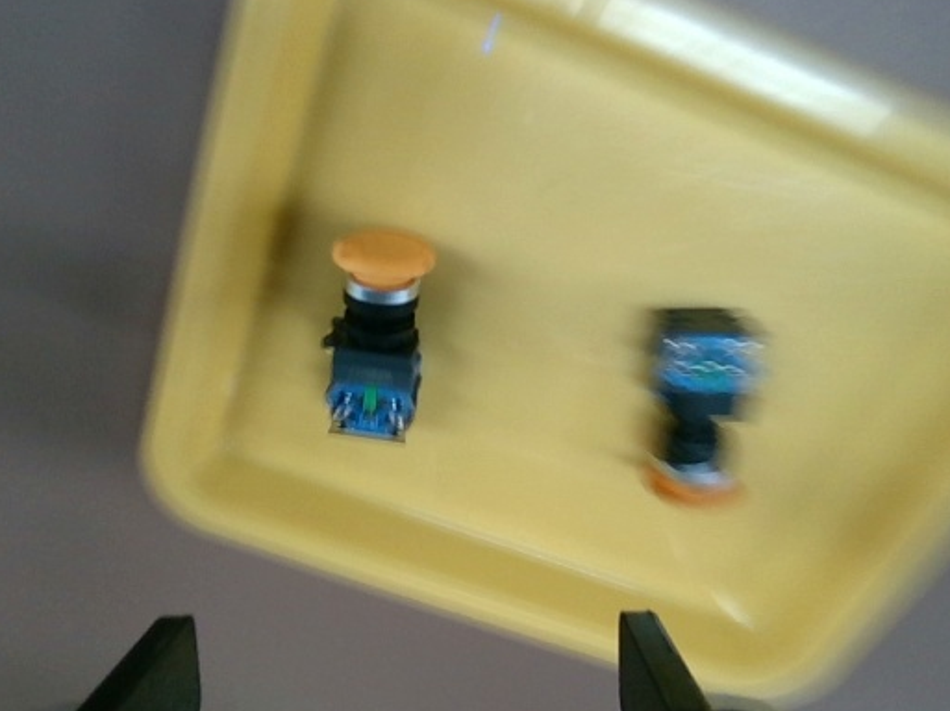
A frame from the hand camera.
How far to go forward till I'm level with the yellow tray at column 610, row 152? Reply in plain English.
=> For the fingertips to be even with the yellow tray, the arm must advance 11.7 cm.
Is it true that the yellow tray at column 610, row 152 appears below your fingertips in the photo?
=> No.
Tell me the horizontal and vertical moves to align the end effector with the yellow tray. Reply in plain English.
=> Getting the TCP in line with the yellow tray takes 6.9 cm right and 12.6 cm up.
